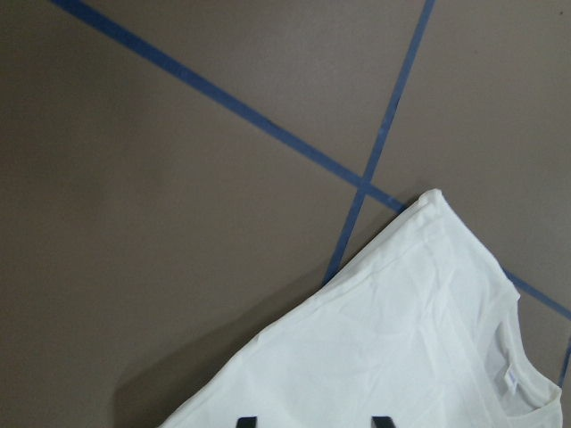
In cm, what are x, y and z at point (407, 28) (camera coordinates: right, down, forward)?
(10.1, -15.7, 34.6)

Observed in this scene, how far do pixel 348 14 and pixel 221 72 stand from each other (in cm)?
12.0

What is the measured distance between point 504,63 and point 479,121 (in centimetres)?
7.1

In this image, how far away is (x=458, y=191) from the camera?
38.1cm

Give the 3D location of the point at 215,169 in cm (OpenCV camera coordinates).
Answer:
(-4.6, -3.1, 27.1)

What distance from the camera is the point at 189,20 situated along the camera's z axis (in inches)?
10.03

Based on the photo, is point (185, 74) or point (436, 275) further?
point (436, 275)

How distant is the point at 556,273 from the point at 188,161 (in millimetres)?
438

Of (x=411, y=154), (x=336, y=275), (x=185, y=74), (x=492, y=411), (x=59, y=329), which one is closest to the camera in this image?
(x=59, y=329)

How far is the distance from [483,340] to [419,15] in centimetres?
30.8

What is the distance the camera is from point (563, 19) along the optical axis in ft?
1.492

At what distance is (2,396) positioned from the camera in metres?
0.222

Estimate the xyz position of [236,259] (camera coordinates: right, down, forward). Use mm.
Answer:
(-33, 30, 283)

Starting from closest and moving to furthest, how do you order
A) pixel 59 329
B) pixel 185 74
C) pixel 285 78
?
1. pixel 59 329
2. pixel 185 74
3. pixel 285 78

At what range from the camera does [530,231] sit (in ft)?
1.442

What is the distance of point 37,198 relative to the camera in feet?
0.736

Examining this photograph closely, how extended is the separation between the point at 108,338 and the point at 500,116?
15.51 inches

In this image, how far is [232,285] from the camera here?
0.925 feet

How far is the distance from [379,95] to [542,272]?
0.292 m

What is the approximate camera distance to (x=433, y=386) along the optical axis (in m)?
0.372

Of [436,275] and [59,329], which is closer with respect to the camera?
[59,329]

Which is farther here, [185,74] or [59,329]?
[185,74]

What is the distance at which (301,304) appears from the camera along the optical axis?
30.5 centimetres
